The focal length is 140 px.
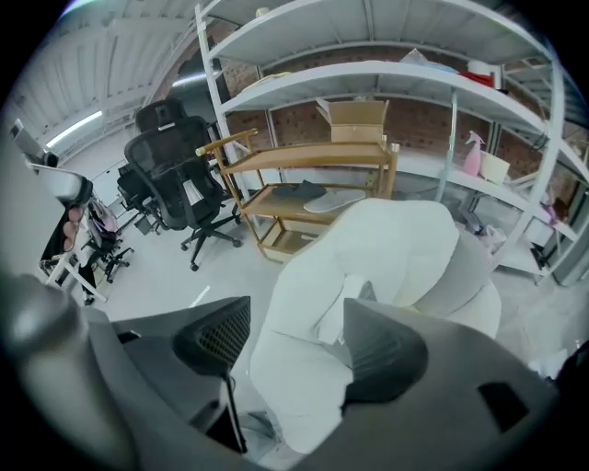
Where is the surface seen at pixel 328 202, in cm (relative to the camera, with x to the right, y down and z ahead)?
(14.2, -12.0, 57.5)

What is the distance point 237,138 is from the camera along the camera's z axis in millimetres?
603

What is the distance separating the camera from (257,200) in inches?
29.98

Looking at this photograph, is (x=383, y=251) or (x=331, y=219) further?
(x=331, y=219)

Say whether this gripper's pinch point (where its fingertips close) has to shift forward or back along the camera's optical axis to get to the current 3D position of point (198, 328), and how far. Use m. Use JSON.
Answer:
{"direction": "back", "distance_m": 0.060}

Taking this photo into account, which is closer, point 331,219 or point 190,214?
point 331,219

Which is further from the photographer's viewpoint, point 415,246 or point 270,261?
point 270,261

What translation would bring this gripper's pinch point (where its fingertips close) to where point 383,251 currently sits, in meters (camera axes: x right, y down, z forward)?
(0.237, 0.000, 0.218)

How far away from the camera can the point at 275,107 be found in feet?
3.456

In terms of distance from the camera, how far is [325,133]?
1115 millimetres

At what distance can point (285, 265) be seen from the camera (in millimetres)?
326

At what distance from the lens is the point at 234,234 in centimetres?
128.4

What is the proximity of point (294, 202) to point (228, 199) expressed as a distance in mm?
1589

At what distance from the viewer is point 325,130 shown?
1.093m

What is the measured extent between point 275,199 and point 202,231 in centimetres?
83.3

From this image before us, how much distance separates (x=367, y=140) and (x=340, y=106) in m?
0.188

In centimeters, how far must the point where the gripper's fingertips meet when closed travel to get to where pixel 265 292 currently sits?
79.2

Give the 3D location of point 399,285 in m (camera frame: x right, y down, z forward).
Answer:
(0.333, 0.173, 0.363)

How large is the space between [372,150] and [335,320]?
0.536 m

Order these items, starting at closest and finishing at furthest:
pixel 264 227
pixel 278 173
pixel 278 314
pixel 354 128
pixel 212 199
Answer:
pixel 278 314 → pixel 354 128 → pixel 212 199 → pixel 264 227 → pixel 278 173

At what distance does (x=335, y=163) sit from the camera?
0.358 m

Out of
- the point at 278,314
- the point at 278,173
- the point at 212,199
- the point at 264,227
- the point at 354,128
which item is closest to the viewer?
the point at 278,314

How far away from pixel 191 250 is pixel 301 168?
1.411m

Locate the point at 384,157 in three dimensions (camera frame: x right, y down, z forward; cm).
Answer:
(23.3, -19.1, 30.1)

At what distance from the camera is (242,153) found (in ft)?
3.375

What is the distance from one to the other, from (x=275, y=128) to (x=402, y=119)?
118.8cm

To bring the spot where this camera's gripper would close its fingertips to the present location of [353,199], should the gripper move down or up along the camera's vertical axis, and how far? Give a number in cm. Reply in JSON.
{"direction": "up", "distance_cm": 19.4}
